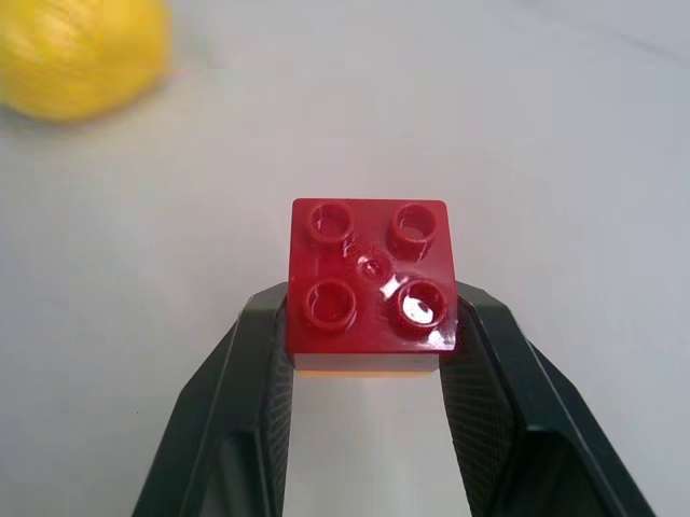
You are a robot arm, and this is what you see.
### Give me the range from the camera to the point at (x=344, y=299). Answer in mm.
~78 millimeters

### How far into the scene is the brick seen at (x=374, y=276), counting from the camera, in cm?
~8.1 centimeters

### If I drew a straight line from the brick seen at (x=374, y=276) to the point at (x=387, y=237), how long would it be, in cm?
~0.8 centimeters

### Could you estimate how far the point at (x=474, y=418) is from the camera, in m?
~0.071 meters

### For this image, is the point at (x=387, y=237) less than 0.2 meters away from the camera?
Yes

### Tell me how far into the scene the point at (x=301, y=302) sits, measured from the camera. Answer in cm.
~8.0 centimeters

